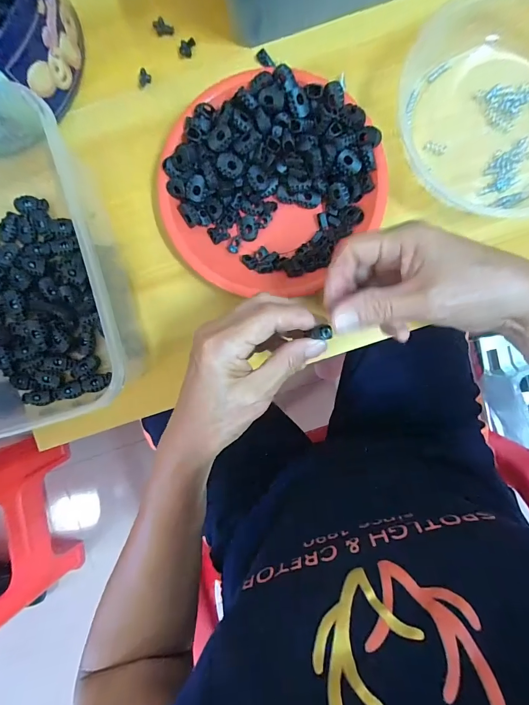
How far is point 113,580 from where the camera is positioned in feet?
0.929

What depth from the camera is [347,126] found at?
295 millimetres

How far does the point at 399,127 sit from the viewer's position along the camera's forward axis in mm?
323

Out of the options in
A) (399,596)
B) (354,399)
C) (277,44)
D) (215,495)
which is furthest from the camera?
(354,399)

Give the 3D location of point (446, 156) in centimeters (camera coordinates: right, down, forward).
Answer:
(17.1, -18.3, 32.6)

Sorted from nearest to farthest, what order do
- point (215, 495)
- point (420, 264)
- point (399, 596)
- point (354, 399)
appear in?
point (399, 596) < point (420, 264) < point (215, 495) < point (354, 399)

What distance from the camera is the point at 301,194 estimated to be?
0.319 m

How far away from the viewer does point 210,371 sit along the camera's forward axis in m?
0.223

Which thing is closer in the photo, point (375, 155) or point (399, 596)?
point (399, 596)

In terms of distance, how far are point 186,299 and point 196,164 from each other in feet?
0.391

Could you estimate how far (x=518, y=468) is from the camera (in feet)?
1.312

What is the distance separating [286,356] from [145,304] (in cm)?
16.6

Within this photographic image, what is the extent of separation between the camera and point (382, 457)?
0.475m

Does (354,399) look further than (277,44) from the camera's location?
Yes

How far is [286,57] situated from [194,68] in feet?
0.287

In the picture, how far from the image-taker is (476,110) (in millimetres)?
324

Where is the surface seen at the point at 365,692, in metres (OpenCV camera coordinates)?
(0.045, 0.152, 0.155)

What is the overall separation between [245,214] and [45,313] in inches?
8.07

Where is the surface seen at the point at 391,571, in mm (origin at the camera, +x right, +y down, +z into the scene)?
(74, 127, 202)

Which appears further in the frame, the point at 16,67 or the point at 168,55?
the point at 168,55

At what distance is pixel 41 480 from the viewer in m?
0.784

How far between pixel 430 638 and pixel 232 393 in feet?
0.531

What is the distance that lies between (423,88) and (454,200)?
107 millimetres
